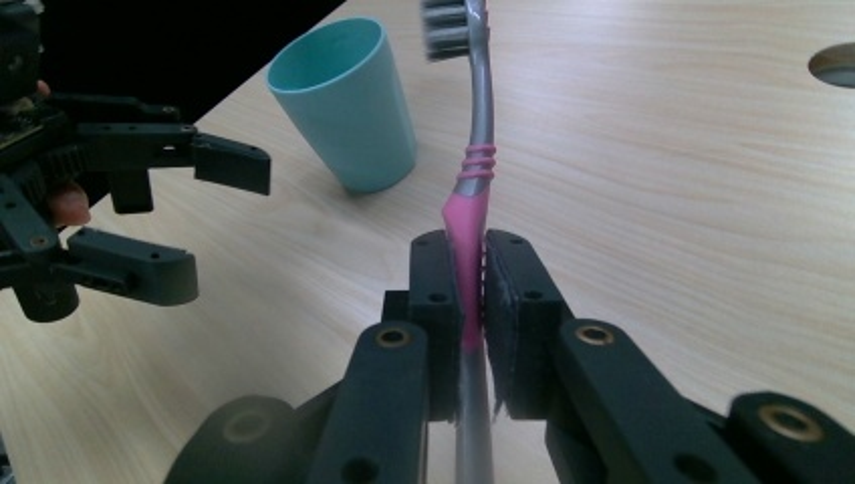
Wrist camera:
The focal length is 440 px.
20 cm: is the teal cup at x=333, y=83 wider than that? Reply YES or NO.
NO.
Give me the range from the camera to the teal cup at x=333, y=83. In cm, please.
About 26.3 cm.
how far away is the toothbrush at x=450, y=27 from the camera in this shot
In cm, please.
About 11.2 cm.
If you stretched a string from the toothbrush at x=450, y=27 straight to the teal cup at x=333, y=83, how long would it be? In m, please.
About 0.169 m.
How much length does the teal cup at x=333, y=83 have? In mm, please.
About 127 mm.
